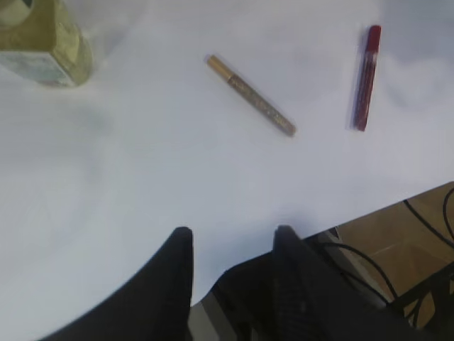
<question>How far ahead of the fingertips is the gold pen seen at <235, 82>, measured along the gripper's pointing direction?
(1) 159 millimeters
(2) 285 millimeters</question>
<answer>2</answer>
